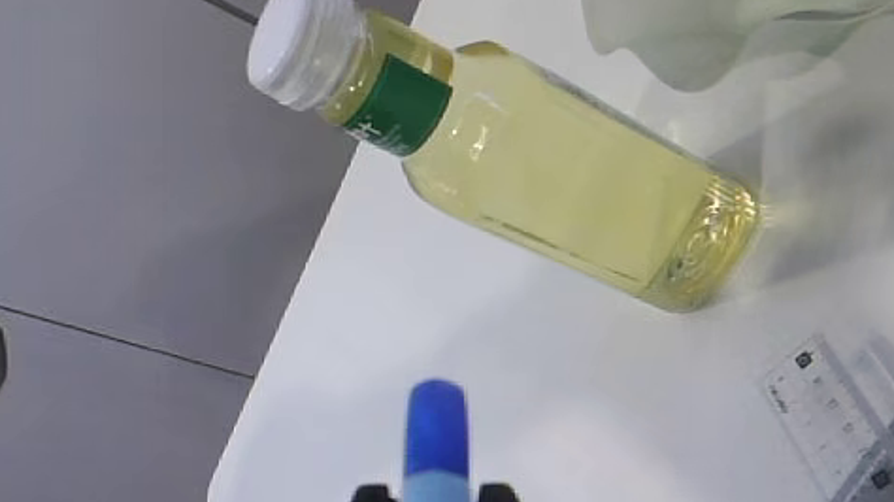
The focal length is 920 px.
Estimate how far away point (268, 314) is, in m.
1.104
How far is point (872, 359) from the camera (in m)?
0.320
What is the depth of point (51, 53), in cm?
88.3
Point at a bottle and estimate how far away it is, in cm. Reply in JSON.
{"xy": [498, 144], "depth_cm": 32.3}
